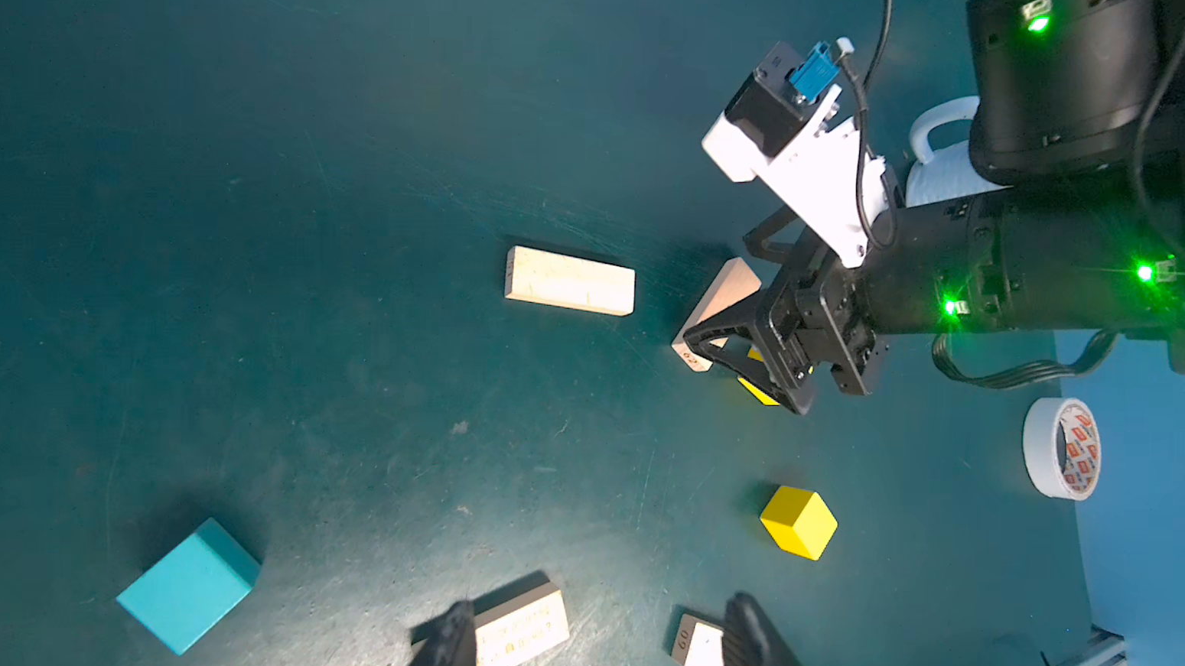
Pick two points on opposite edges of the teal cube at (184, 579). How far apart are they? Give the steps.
Physical size ≈ 3.0 cm
Opposite edges: (164, 557), (221, 618)
Size in pixels = √((221 − 164)² + (618 − 557)²) = 83 px
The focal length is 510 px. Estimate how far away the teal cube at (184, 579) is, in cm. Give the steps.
Depth = focal length × physical size / size in pixels = 510 × 3.0 / 83 = 18.4 cm
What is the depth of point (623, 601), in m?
0.299
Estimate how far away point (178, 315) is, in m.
0.220
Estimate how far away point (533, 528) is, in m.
0.280
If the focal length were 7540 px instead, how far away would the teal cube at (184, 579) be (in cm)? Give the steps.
Depth = focal length × physical size / size in pixels = 7540 × 3.0 / 83 = 272.5 cm
